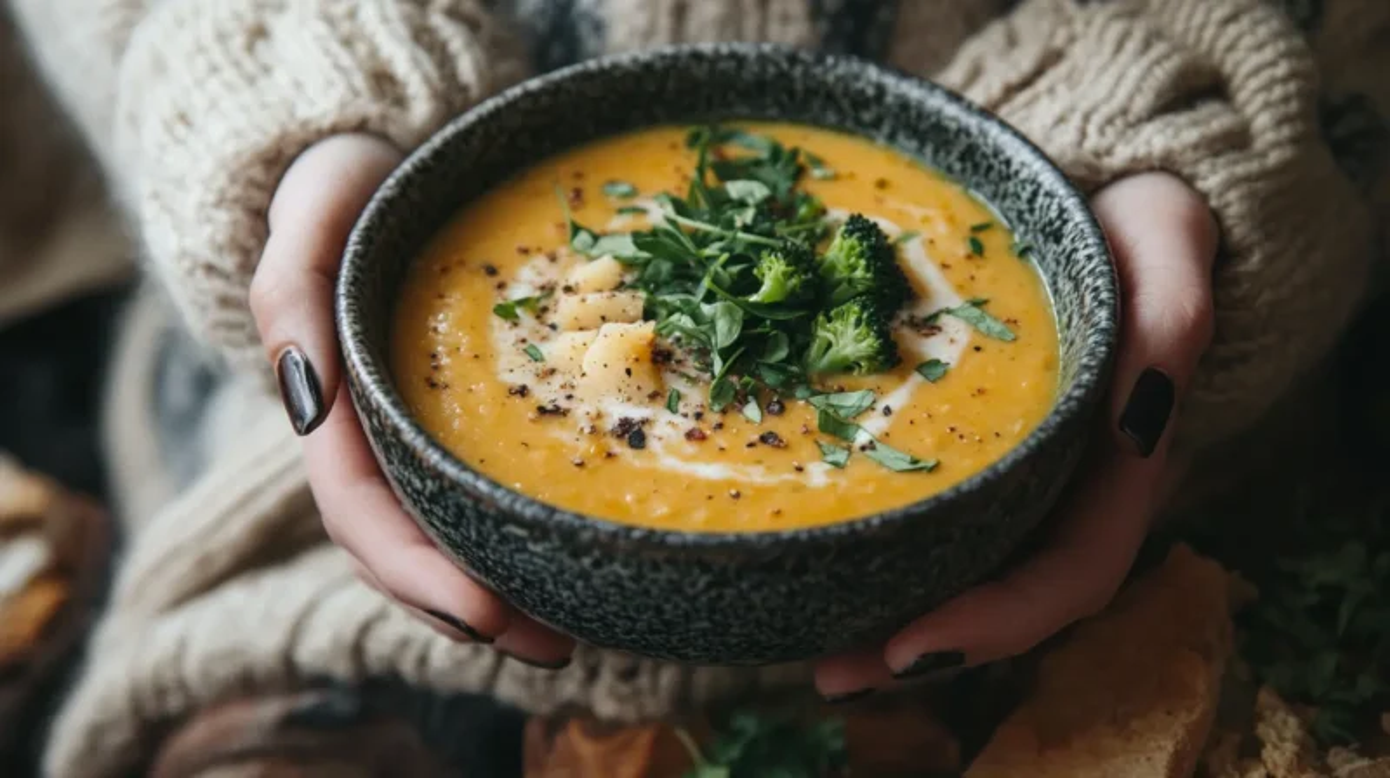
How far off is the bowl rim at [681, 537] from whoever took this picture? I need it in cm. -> Estimated at 41.1 centimetres.
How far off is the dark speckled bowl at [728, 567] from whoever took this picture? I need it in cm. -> Estimated at 41.3 centimetres.
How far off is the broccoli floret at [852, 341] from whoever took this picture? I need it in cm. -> Estimated at 46.5 centimetres.
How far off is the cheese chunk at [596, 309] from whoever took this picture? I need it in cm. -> Estimated at 48.5 centimetres.
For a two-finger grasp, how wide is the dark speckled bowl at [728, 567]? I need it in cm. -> Close to 15.3 centimetres.
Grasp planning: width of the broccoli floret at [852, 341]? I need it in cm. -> My estimate is 1.9 centimetres.
